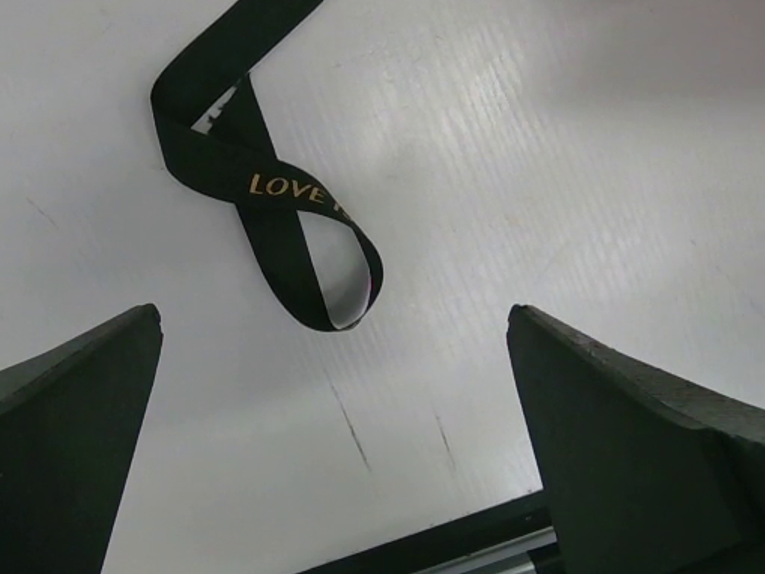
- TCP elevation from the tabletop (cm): 12.2
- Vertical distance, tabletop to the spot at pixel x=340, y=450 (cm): 0.0
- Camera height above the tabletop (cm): 26.4
